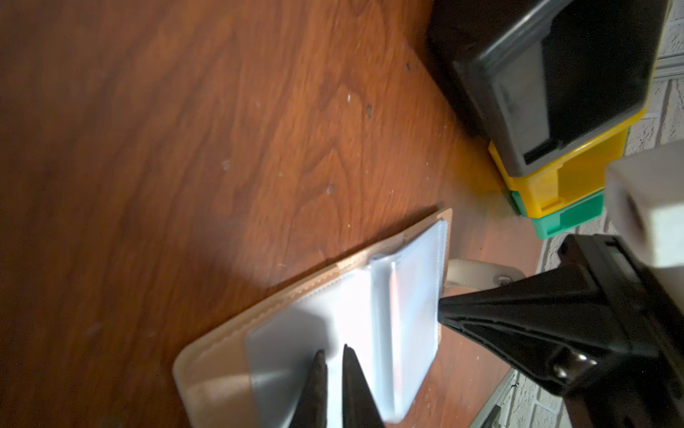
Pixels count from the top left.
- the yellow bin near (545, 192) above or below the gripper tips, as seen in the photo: above
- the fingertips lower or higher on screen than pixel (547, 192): lower
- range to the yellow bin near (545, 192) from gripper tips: 23 centimeters
